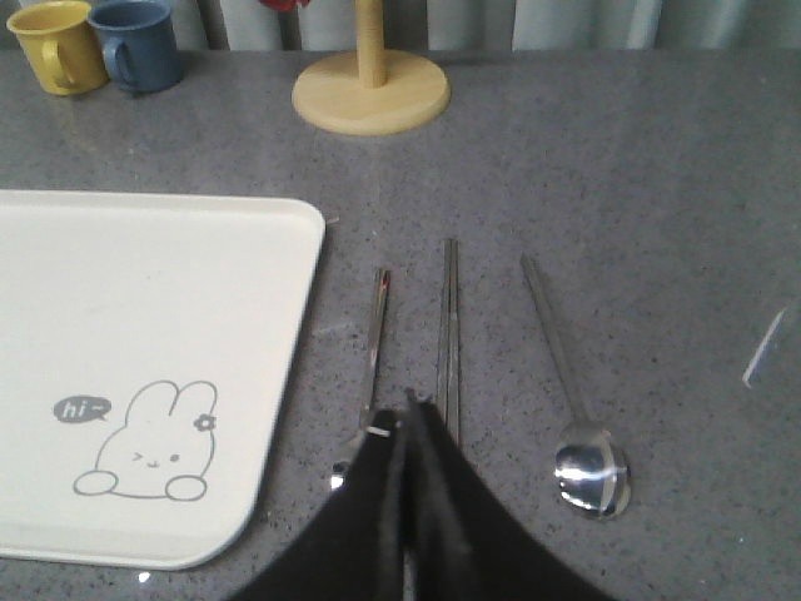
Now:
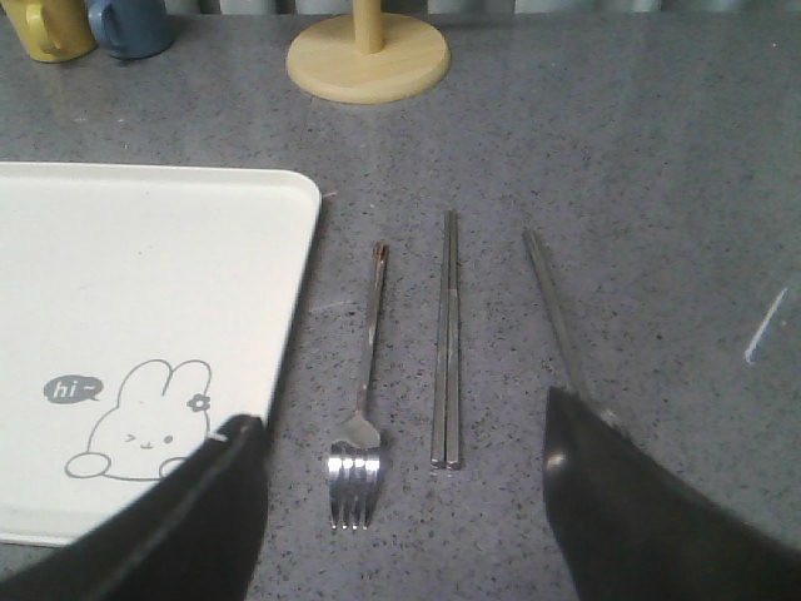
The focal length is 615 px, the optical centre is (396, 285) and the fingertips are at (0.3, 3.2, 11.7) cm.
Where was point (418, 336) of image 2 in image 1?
[419, 358]
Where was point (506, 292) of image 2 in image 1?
[505, 316]
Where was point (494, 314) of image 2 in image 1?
[494, 337]
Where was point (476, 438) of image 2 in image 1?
[475, 457]
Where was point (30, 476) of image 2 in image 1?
[39, 493]
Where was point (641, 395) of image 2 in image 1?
[637, 416]
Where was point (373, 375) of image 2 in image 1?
[375, 396]
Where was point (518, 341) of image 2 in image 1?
[517, 363]
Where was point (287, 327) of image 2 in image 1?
[291, 349]
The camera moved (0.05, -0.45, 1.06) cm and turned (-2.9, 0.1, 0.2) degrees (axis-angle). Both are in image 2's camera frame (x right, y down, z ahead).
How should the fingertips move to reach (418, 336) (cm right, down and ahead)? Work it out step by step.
Match in image 1: (419, 358)
Lens distortion: small
Corrected for the turn = (419, 358) rotated by (2.9, -0.1, -0.2) degrees = (418, 327)
Disparity in y = 327 - 336 = -9 px, too small to triangulate
Estimated depth ~ 35.4 cm
Right of the camera = (x - centre x) * depth / focal length = (418 - 396) * 35.4 / 615 = 1.3 cm
Down from the camera = (y - centre y) * depth / focal length = (336 - 285) * 35.4 / 615 = 2.9 cm
From the fingertips = (right, down, depth) - fingertips = (1.3, 2.9, 35.4) - (0.3, 3.2, 11.7) = (1.0, -0.3, 23.7) cm
Would the fingertips close on that exact spot? no
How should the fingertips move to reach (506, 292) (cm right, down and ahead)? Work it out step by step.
Match in image 1: (505, 316)
Lens distortion: small
Corrected for the turn = (505, 316) rotated by (2.9, -0.1, -0.2) degrees = (504, 284)
Disparity in y = 284 - 292 = -8 px, too small to triangulate
Estimated depth ~ 37.5 cm
Right of the camera = (x - centre x) * depth / focal length = (506 - 396) * 37.5 / 615 = 6.7 cm
Down from the camera = (y - centre y) * depth / focal length = (292 - 285) * 37.5 / 615 = 0.4 cm
From the fingertips = (right, down, depth) - fingertips = (6.7, 0.4, 37.5) - (0.3, 3.2, 11.7) = (6.4, -2.8, 25.8) cm
Would the fingertips close on that exact spot? no
